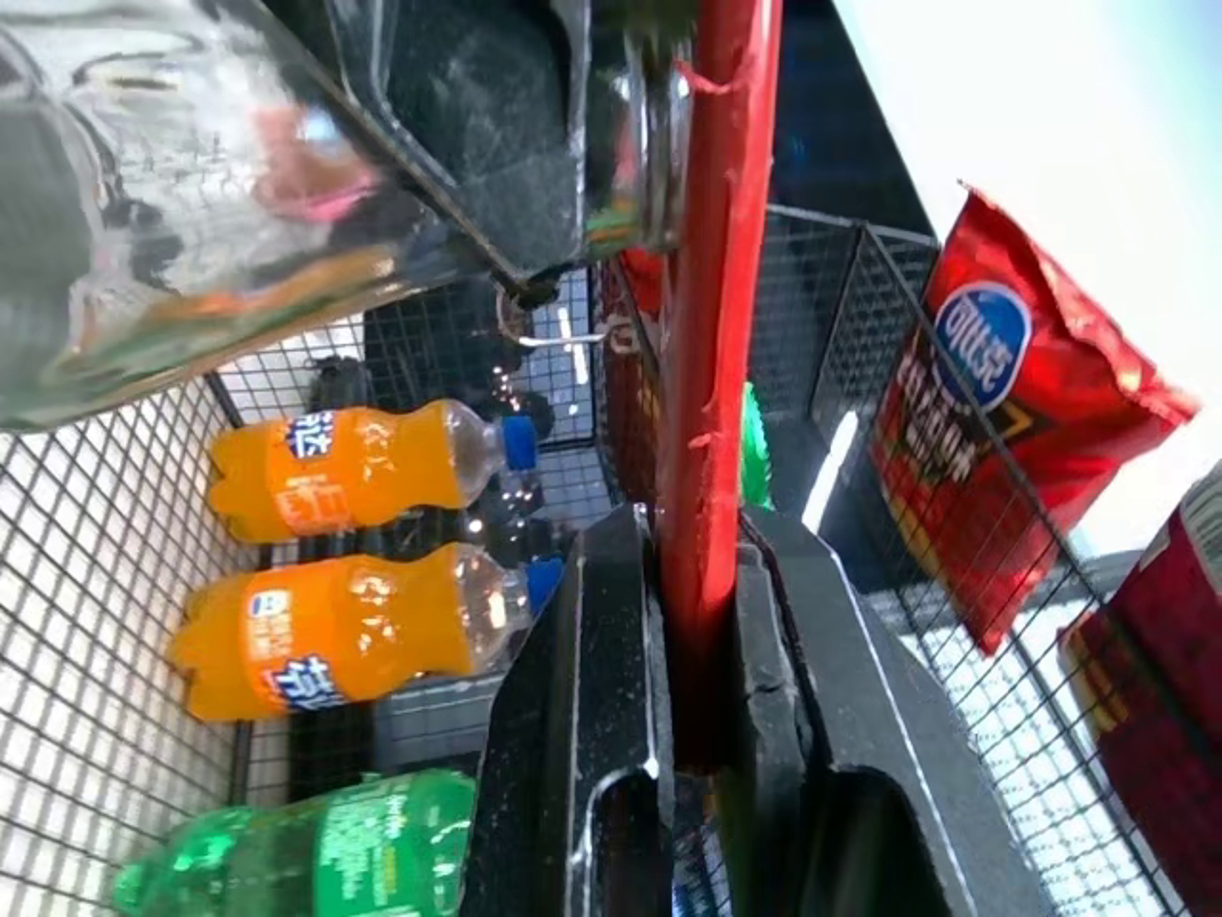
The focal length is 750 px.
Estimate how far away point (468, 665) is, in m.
0.302
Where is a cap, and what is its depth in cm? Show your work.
Pixel: (516, 428)
Edge pixels: (516, 415), (522, 468)
Apparent span = √((522 - 516)² + (468 - 415)²) = 53 px
Real span ≈ 2.9 cm
Distance = focal length × real span / apparent span = 750 × 2.9 / 53 = 41.0 cm
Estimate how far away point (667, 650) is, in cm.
7.2
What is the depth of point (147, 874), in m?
0.249
